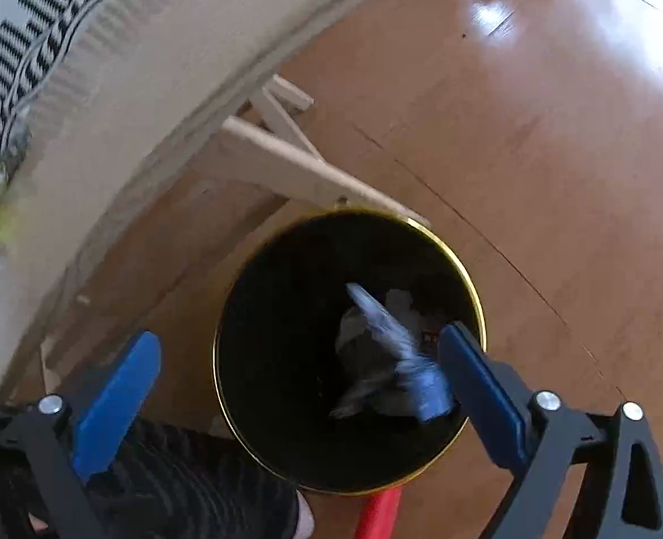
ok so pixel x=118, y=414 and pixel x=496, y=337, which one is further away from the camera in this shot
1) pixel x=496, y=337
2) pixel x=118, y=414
1
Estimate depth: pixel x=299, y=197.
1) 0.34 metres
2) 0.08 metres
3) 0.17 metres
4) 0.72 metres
1
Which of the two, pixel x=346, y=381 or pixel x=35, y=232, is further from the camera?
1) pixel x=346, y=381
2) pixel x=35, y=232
1
